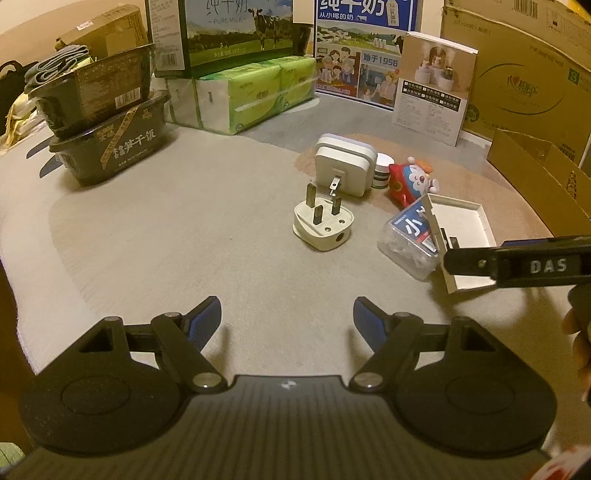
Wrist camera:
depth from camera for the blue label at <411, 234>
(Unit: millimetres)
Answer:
~208 millimetres
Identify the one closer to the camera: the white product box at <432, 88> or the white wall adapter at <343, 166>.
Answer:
the white wall adapter
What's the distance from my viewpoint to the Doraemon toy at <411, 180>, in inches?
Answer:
~10.2 inches
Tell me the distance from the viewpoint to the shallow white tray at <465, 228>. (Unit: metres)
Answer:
~0.216 metres
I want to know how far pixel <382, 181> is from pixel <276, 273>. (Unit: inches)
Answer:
~6.6 inches
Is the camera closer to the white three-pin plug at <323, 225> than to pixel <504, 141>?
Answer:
yes
